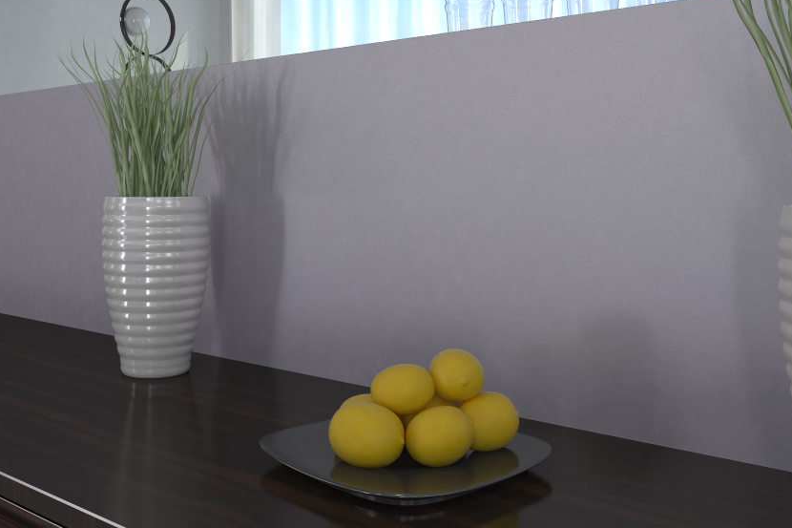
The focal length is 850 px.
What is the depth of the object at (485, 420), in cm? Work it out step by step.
Edges: (459, 409), (515, 409)
Actual size ~ 5.3 cm
Apparent size = 515 - 459 = 56 px
Distance from the camera = focal length * actual size / apparent size = 850 * 5.3 / 56 = 80.4 cm
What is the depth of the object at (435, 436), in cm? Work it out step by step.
Edges: (405, 436), (473, 436)
Actual size ~ 6.1 cm
Apparent size = 473 - 405 = 68 px
Distance from the camera = focal length * actual size / apparent size = 850 * 6.1 / 68 = 76.2 cm
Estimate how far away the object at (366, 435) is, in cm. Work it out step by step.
Edges: (328, 434), (404, 434)
Actual size ~ 6.9 cm
Apparent size = 404 - 328 = 76 px
Distance from the camera = focal length * actual size / apparent size = 850 * 6.9 / 76 = 77.2 cm
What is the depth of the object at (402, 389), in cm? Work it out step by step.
Edges: (370, 389), (435, 389)
Actual size ~ 6.1 cm
Apparent size = 435 - 370 = 65 px
Distance from the camera = focal length * actual size / apparent size = 850 * 6.1 / 65 = 79.8 cm
